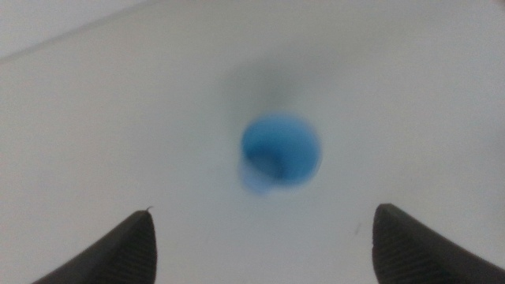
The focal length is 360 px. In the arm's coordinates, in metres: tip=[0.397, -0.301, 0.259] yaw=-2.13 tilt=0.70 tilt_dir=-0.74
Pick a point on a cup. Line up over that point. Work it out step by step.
Cup: pixel (280, 151)
Spot straight below the gripper: (224, 247)
Gap right in the picture ≈ 0.060 m
Gap up in the picture ≈ 0.096 m
Picture right, in the arm's axes = (cos(yaw), sin(yaw)) = (cos(-2.13), sin(-2.13)) = (-0.531, -0.848)
Picture up, in the arm's axes = (-sin(yaw), cos(yaw)) = (0.848, -0.531)
Move = gap right · picture right + gap up · picture up = 0.060 · (-0.531, -0.848) + 0.096 · (0.848, -0.531) = (0.050, -0.102) m
Target = tip + move = (0.397, -0.301) + (0.050, -0.102) = (0.447, -0.403) m
Distance to move = √(0.050² + (-0.102)²) = 0.114 m
Lined up before moving (within 0.02 m)? 0.114 ≥ 0.02, so no
